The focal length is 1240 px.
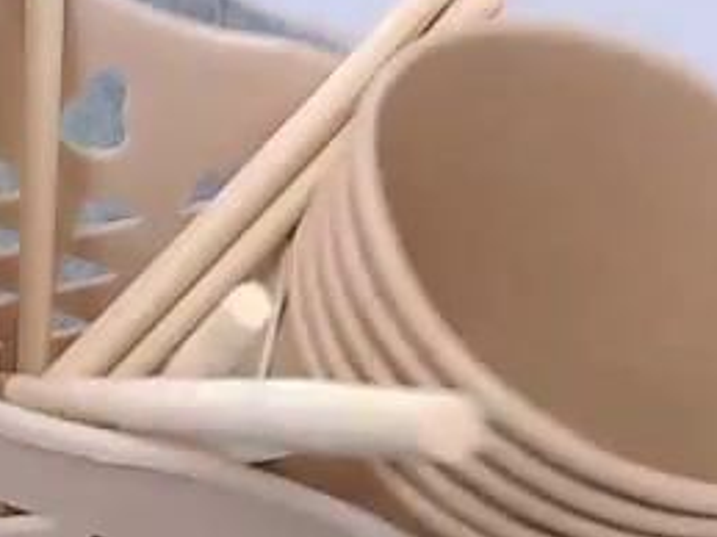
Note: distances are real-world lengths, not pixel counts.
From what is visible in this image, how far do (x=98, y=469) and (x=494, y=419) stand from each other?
0.150ft

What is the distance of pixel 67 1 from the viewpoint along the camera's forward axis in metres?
0.19

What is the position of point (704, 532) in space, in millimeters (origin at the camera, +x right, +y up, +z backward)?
(39, -30, -143)

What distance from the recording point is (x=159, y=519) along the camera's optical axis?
148mm

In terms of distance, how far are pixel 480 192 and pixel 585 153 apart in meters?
0.02

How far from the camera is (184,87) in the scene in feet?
0.66

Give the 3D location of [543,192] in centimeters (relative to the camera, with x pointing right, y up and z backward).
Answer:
(2.7, 1.1, -18.9)

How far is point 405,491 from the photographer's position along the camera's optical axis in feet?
0.47

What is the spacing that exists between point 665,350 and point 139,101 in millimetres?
92

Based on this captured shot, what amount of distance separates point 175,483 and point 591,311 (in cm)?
8.2

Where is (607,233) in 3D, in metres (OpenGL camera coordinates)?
(0.037, 0.005, -0.192)

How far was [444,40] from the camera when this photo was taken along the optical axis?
16.5cm

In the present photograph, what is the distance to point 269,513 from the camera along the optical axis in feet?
0.47

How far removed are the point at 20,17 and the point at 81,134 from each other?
7.93 inches

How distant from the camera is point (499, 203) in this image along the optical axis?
189 millimetres

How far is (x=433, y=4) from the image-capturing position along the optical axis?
17.8 centimetres

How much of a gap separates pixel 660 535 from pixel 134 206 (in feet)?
0.37

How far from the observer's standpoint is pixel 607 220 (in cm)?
19.1
